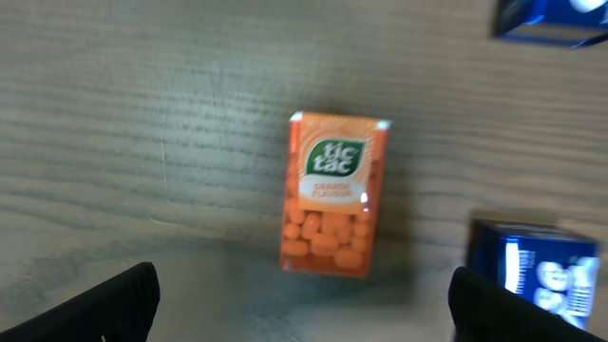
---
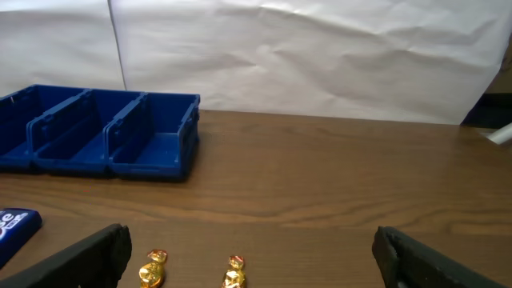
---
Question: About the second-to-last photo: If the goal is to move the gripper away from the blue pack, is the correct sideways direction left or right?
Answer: left

